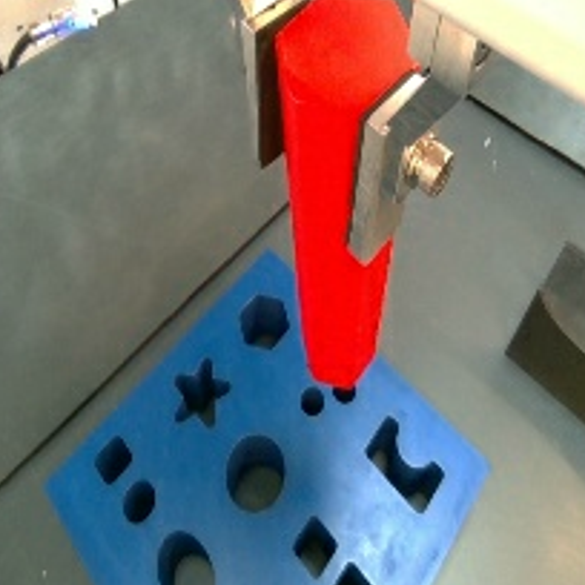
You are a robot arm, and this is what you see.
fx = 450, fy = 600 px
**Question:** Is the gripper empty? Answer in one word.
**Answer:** No

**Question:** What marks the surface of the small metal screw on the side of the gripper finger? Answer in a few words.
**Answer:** Fine ridges around its head

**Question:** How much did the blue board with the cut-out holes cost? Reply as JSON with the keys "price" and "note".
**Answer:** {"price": null, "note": "The photo doesn't show what the board cost."}

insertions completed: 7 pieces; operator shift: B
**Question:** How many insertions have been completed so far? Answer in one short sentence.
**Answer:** 7 pieces have been inserted so far.

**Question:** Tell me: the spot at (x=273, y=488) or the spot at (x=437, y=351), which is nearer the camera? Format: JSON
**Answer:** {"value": "spot at (x=273, y=488)"}

